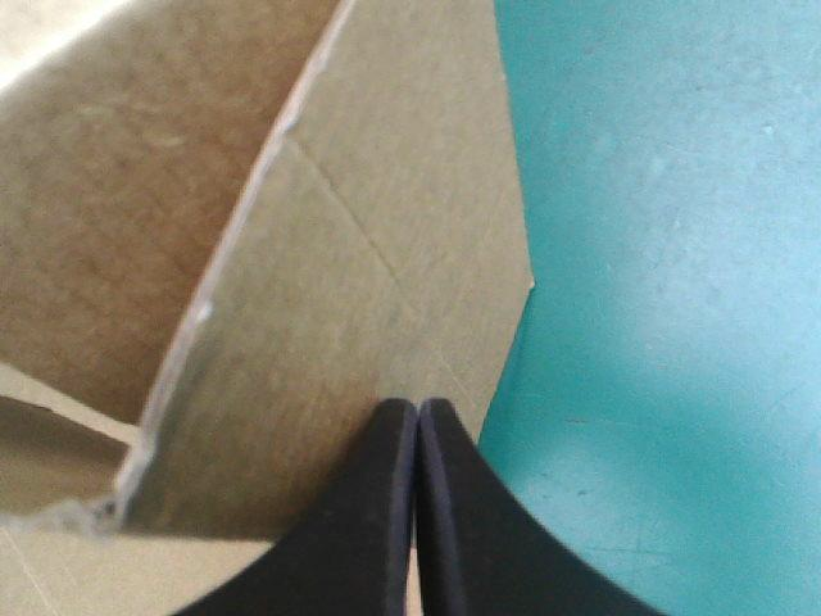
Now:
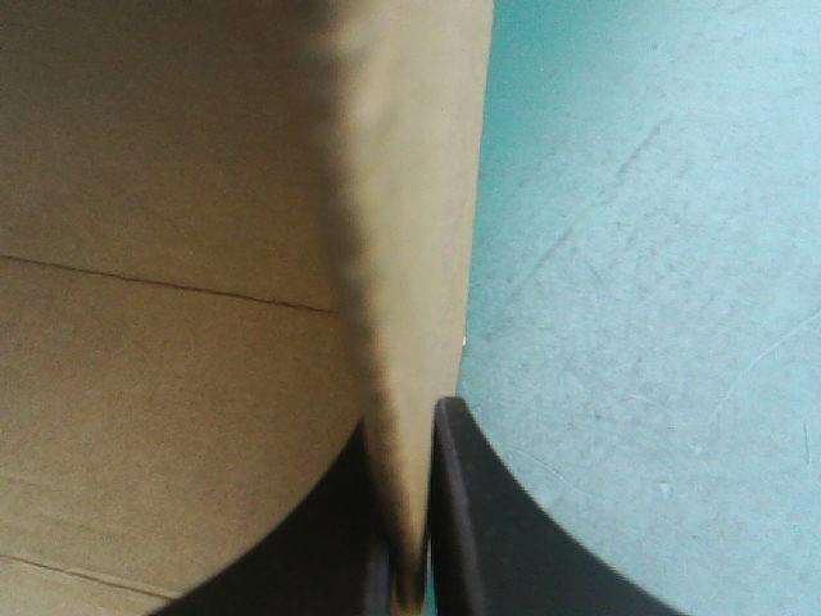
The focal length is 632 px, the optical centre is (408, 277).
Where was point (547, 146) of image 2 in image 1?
out of view
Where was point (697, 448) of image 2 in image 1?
[800, 88]
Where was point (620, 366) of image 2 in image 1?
[717, 37]
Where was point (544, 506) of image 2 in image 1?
[658, 174]
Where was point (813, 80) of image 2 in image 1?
out of view
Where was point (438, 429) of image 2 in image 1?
on the gripper
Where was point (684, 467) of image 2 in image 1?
[788, 108]
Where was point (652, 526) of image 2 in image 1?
[760, 166]
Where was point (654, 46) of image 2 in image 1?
out of view
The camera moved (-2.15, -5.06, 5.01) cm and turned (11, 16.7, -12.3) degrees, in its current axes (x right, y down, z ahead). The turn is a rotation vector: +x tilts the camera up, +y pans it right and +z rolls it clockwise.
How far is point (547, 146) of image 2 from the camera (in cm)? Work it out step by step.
In image 1: out of view, so can't triangulate
Estimated depth ~ 24.5 cm
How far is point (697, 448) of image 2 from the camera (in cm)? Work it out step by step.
In image 1: (800, 88)
Lens distortion: small
Without the rotation = (800, 88) rotated by (-11, -16.7, 12.3) degrees = (587, 285)
Shift in y = 285 - 448 = -163 px
Pixels from centre = 285 - 277 = 8 px
Depth = (focal length * move down - pixels from centre * move ahead) / shift = (632 * (-5.06) - 8 * 5.01) / (-163) = (-3197.92 - 40.08) / (-163) = -3238 / (-163) = 19.9 cm
